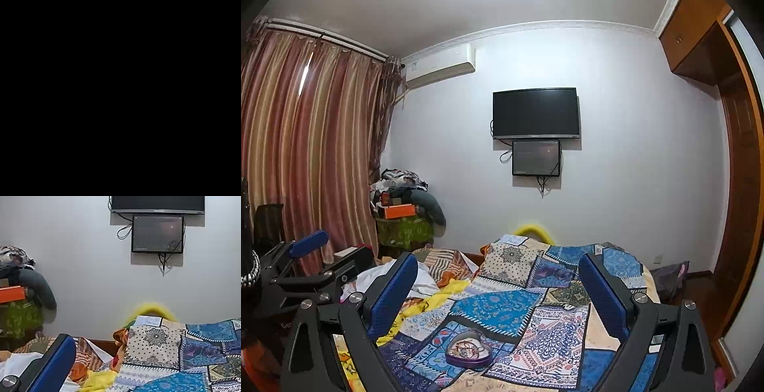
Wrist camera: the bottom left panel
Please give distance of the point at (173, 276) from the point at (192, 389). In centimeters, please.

122.3 cm

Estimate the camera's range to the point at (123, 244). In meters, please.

1.699 m

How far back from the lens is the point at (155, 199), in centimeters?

151.5 cm

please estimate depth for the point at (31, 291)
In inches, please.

64.9 in

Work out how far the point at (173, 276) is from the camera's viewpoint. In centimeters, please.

167.1 cm

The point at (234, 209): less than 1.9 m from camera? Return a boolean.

True

